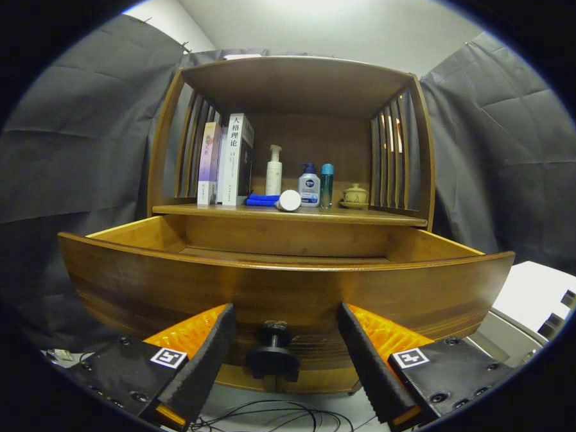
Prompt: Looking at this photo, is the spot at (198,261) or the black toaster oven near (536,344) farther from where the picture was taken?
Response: not in this picture

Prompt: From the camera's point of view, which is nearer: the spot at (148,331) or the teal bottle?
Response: the spot at (148,331)

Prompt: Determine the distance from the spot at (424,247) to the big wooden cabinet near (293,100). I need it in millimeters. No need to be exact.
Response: 570 mm

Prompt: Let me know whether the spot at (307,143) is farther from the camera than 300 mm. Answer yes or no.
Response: yes

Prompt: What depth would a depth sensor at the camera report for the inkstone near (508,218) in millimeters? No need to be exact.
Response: inkstone not found

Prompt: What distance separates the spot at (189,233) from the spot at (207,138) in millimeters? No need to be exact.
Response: 265 mm

